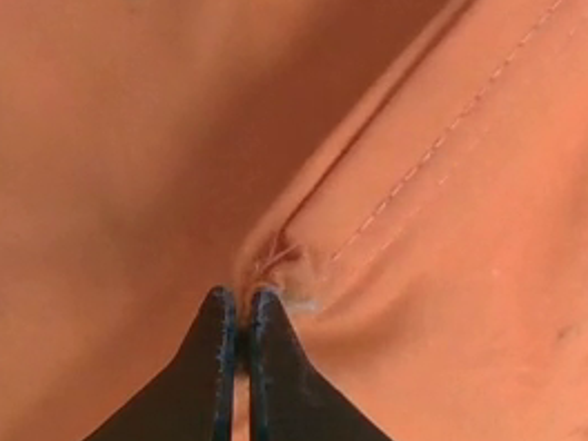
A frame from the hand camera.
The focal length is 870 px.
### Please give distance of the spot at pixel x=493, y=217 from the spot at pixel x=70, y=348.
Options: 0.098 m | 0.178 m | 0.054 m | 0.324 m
0.098 m

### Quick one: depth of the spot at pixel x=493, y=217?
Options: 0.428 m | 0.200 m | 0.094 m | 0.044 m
0.200 m

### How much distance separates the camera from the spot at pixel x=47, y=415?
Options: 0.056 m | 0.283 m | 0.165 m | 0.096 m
0.165 m

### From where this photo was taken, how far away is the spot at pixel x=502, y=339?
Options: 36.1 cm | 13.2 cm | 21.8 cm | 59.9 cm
21.8 cm

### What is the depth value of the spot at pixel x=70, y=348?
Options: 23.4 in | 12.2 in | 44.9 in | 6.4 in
6.4 in

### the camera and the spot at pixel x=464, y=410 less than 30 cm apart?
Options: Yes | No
Yes

